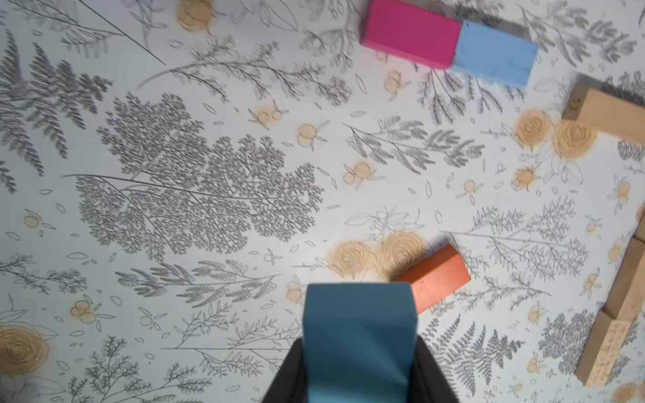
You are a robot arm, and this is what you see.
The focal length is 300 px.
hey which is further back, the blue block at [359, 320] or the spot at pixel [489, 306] the spot at pixel [489, 306]
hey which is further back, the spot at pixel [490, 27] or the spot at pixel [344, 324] the spot at pixel [490, 27]
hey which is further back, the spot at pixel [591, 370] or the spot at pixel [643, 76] the spot at pixel [591, 370]
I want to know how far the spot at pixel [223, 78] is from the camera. ~7.7 inches
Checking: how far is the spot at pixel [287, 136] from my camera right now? ~8.3 inches
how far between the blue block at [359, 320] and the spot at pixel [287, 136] ~5.8 inches
